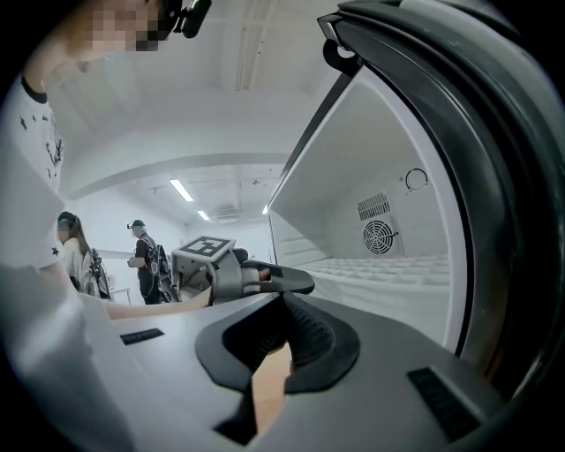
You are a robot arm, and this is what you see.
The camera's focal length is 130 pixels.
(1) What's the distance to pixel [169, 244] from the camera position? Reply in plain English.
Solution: 11.8 ft, roughly.
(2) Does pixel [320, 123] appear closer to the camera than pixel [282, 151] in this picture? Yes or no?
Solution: Yes
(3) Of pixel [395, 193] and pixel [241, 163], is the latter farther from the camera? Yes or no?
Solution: Yes
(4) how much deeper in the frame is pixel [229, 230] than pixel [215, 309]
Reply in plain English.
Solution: Close to 15.4 ft.
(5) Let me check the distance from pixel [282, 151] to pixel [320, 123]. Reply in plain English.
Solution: Approximately 5.0 ft.
